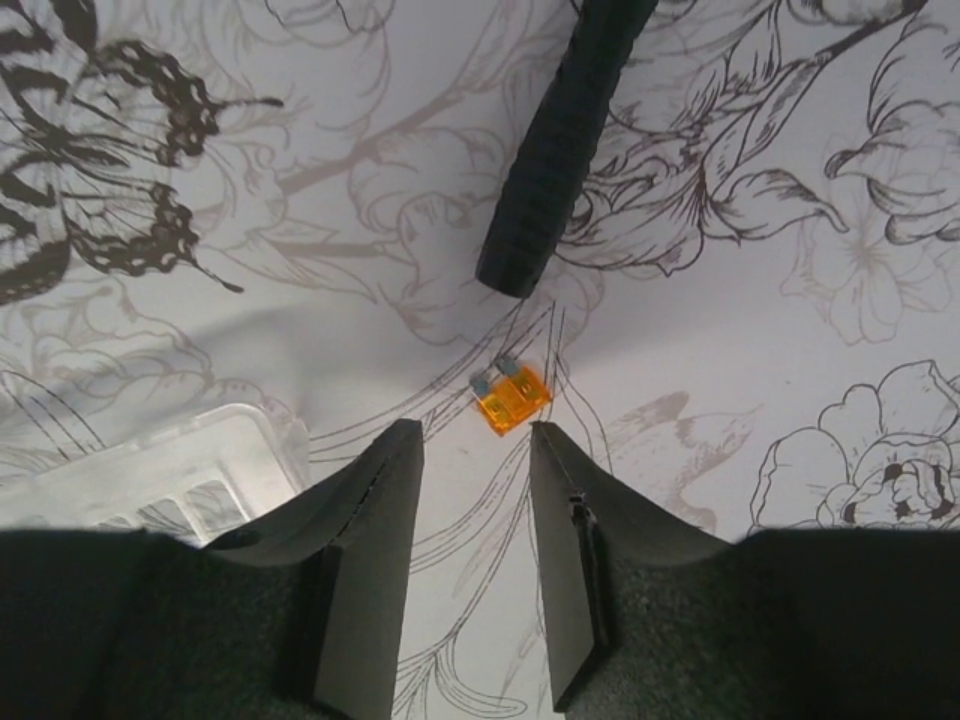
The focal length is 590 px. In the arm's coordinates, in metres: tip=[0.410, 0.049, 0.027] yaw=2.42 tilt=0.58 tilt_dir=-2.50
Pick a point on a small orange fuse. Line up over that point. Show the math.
Small orange fuse: pixel (512, 398)
Going straight down, the gripper lands at: (456, 409)
Gap right in the image ≈ 0.016 m
Gap up in the image ≈ 0.003 m
Image right, in the arm's axes = (cos(yaw), sin(yaw)) = (cos(2.42), sin(2.42)) = (-0.751, 0.661)
Image up, in the arm's axes = (-sin(yaw), cos(yaw)) = (-0.661, -0.751)
Move = gap right × image right + gap up × image up = 0.016 × (-0.751, 0.661) + 0.003 × (-0.661, -0.751) = (-0.014, 0.008) m
Target = tip + move = (0.410, 0.049) + (-0.014, 0.008) = (0.396, 0.057) m
Distance to move = √((-0.014)² + 0.008²) = 0.016 m
Already lined up (within 0.02 m)? 0.016 < 0.02, so yes
